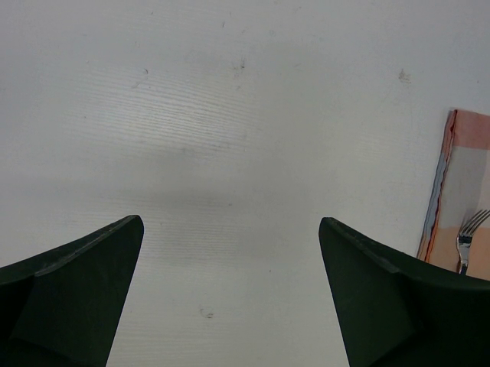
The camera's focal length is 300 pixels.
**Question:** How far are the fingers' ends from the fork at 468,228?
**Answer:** 15.4 inches

